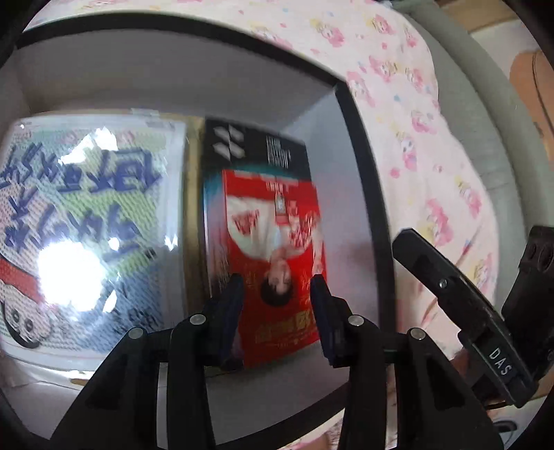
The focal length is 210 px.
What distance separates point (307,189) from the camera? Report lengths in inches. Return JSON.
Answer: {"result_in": 7.3}
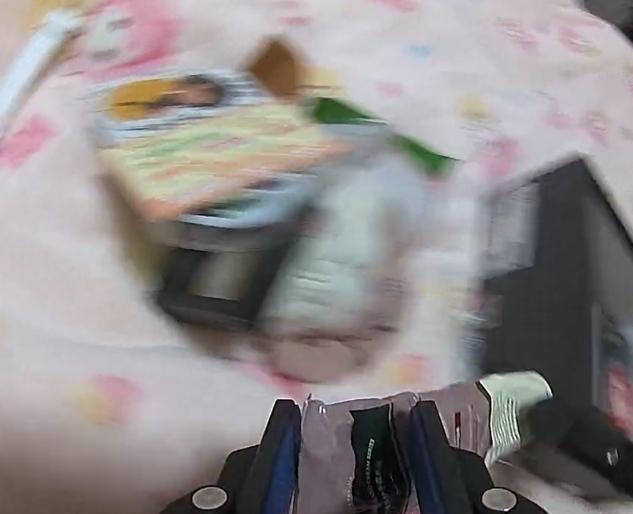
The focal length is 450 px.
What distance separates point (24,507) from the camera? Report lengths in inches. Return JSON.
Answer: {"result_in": 4.9}
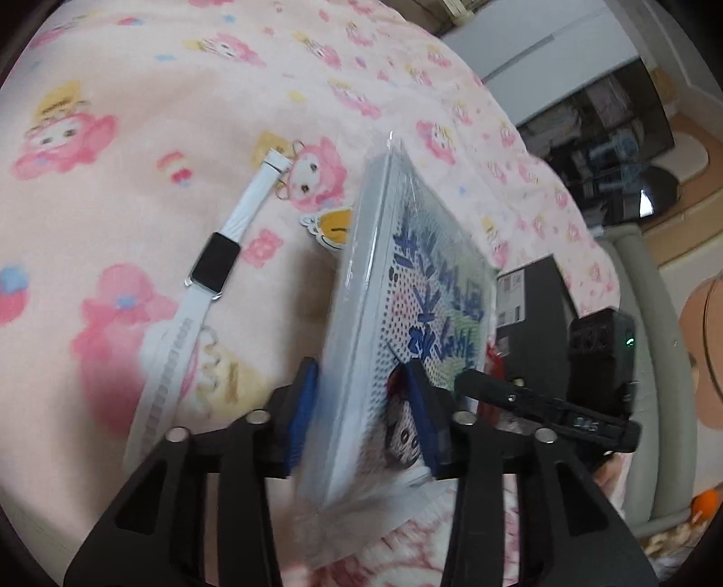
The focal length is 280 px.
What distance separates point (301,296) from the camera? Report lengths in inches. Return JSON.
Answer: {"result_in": 7.2}
